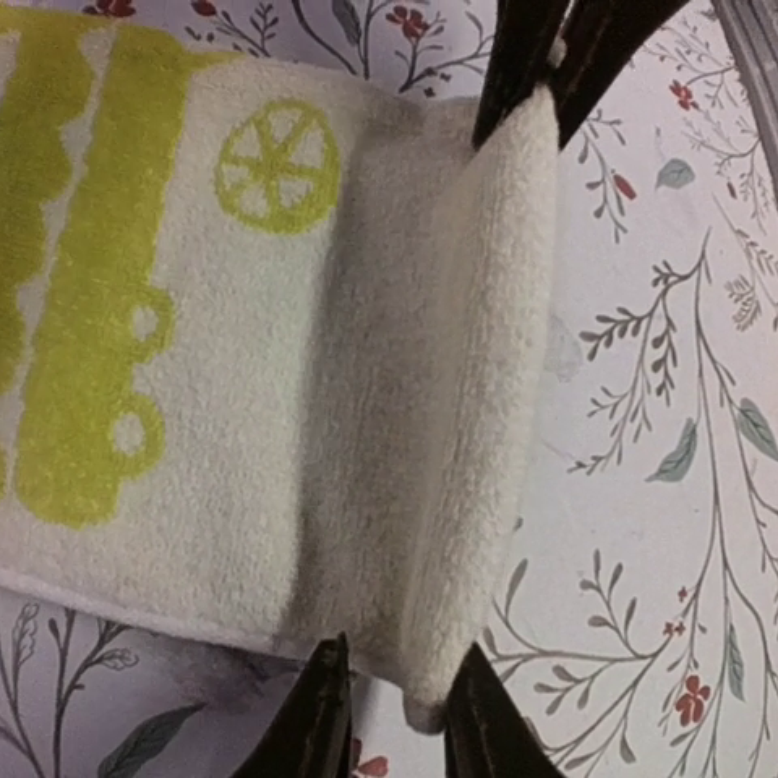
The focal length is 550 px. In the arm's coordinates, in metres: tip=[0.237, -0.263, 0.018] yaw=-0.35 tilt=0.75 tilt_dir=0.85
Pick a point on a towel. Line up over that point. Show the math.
Towel: pixel (216, 307)
Going straight down, the gripper lands at: (399, 661)
Offset right in the image ≈ -0.036 m
Offset up in the image ≈ 0.068 m
Image right, in the arm's axes = (cos(yaw), sin(yaw)) = (cos(-0.35), sin(-0.35)) = (0.939, -0.343)
Image up, in the arm's axes = (-sin(yaw), cos(yaw)) = (0.343, 0.939)
Move = offset right · image right + offset up · image up = -0.036 · (0.939, -0.343) + 0.068 · (0.343, 0.939) = (-0.010, 0.076) m
New position = tip + move = (0.237, -0.263) + (-0.010, 0.076) = (0.227, -0.187) m
Length of the move = √((-0.010)² + 0.076²) = 0.077 m
Lined up already (within 0.02 m)? 0.077 ≥ 0.02, so no
